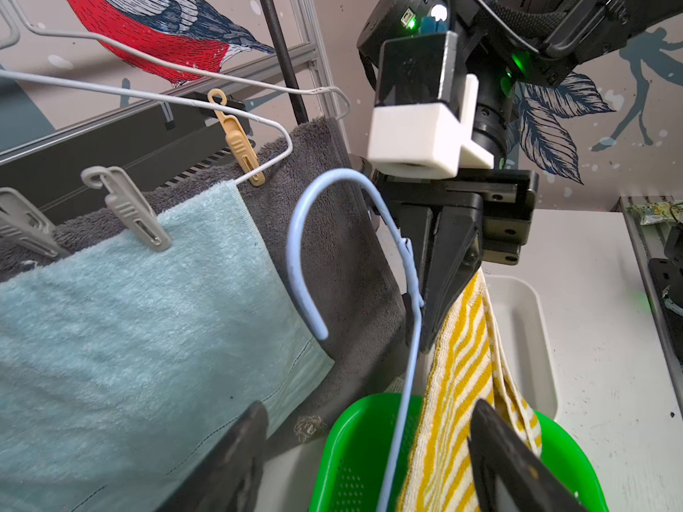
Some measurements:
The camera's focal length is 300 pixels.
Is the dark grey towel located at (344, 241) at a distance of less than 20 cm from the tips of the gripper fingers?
no
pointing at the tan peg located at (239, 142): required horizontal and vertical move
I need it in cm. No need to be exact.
10 cm left and 5 cm up
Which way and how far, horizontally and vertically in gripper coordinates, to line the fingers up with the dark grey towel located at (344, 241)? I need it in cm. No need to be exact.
2 cm left and 6 cm down
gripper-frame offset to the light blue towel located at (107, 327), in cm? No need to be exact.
19 cm left, 6 cm down and 10 cm forward
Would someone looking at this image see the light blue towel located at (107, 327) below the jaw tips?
no
